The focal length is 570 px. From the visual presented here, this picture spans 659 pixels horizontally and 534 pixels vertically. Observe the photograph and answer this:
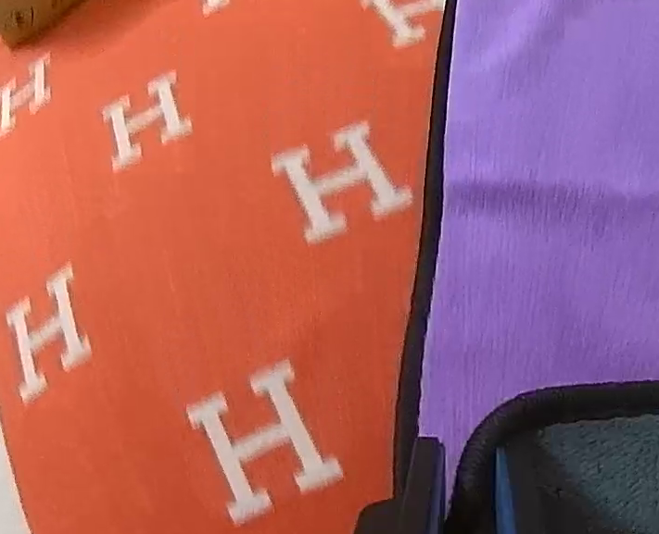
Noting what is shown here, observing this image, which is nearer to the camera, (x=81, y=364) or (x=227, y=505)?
(x=227, y=505)

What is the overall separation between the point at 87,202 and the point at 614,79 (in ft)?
0.834

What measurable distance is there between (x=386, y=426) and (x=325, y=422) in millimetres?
22

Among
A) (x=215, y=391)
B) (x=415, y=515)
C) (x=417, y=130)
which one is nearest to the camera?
(x=415, y=515)

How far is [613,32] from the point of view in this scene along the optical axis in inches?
9.28

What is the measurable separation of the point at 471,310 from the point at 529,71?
11.7 centimetres

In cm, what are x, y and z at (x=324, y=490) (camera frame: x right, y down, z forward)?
(-0.4, 7.6, 18.7)

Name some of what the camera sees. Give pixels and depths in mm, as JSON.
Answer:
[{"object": "orange H-patterned tablecloth", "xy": [166, 242], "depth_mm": 244}]

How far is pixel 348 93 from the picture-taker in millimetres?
256

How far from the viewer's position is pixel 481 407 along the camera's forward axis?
18.0 centimetres

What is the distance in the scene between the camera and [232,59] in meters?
0.283

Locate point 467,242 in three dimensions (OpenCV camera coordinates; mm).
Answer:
(51, -9, 206)

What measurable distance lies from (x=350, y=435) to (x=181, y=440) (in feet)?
0.217

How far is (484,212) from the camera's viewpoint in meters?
0.209

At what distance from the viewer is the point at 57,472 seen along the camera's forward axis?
21.2 centimetres

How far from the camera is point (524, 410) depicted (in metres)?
0.112

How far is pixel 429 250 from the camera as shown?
21.0 centimetres

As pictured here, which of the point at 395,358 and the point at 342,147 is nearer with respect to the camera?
the point at 395,358
